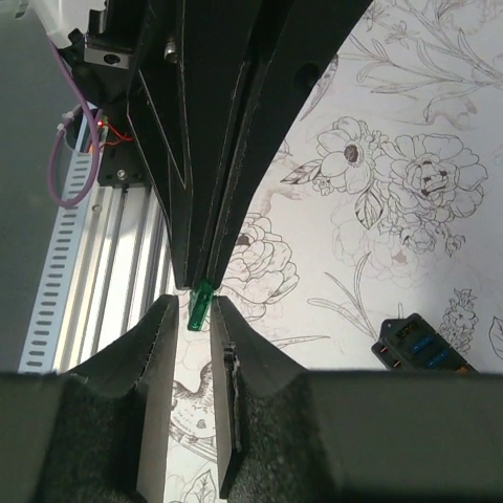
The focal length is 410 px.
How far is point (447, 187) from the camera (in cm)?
41.1
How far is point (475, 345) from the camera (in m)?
0.351
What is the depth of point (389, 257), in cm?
39.7
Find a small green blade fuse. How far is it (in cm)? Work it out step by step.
Location: (201, 296)
Edges: (191, 330), (205, 281)
Size in pixels = √((205 - 191)² + (330 - 281)²) = 51 px
Physical size ≈ 1.9 cm
Distance = focal length · physical size / size in pixels = 410 · 1.9 / 51 = 15.3 cm
